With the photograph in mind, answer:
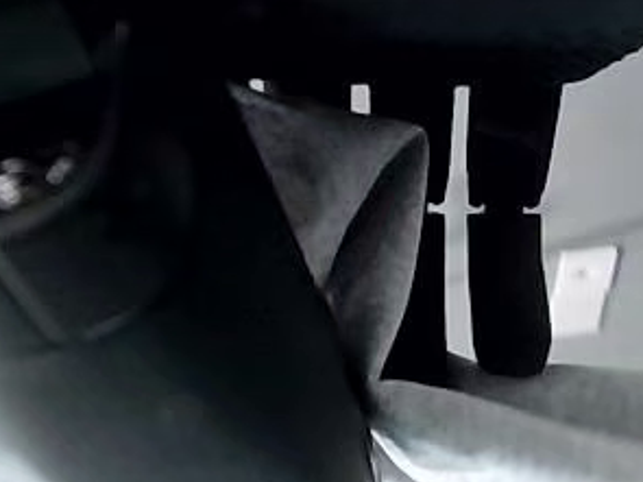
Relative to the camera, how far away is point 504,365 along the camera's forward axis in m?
0.128

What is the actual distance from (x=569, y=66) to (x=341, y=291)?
0.046 metres

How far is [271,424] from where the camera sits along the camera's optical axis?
0.077 metres

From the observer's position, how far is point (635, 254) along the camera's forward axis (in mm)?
807

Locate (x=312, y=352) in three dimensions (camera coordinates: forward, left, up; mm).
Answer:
(81, 1, -14)

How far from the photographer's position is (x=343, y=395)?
0.088m

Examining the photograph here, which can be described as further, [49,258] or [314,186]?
[314,186]

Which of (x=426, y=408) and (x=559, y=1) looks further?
(x=426, y=408)

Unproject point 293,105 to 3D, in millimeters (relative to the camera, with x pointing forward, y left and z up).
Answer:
(94, 4, 19)

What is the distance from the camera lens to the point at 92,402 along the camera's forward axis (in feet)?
0.221

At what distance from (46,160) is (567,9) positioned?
53 mm

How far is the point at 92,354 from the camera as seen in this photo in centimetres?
6.4

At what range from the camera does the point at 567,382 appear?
0.121 m

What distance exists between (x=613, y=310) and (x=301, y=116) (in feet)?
2.830

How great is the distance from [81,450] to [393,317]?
47 millimetres

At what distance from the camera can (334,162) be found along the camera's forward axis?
94 mm

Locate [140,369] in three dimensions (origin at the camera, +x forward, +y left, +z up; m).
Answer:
(0.066, 0.018, -0.013)

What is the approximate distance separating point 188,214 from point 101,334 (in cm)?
1.4

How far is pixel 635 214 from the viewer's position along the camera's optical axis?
77.6 centimetres

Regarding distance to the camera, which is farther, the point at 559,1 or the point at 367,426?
the point at 367,426
